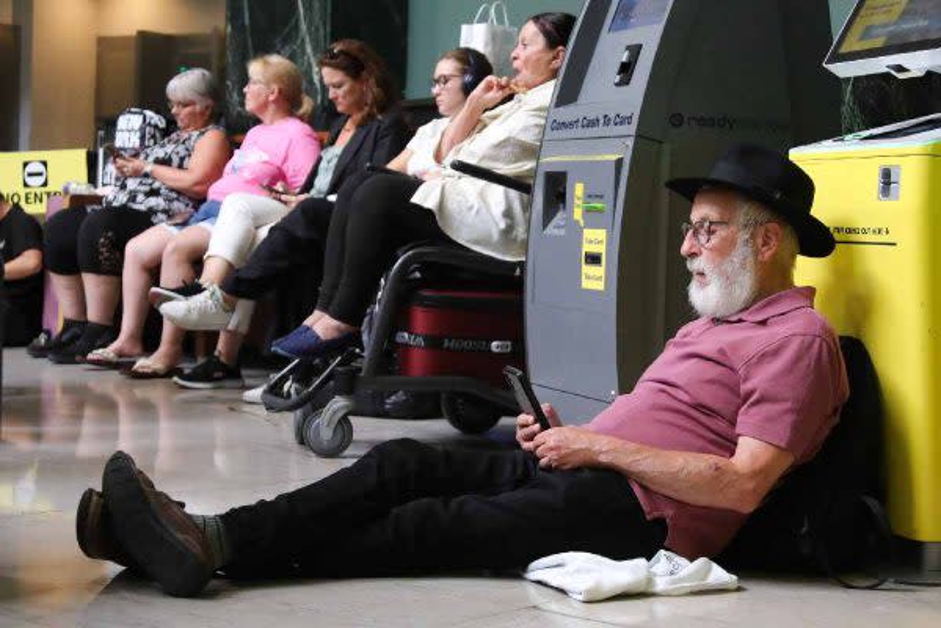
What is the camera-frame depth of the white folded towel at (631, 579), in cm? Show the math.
Opposite edges: (524, 578), (735, 575)
Real size across the view ≈ 33.2 cm
Size in pixels = √((735 − 524)² + (578 − 575)²) = 211 px
Focal length ≈ 2650 px
Depth = focal length × real size ÷ size in pixels = 2650 × 33.2 ÷ 211 = 417.0 cm
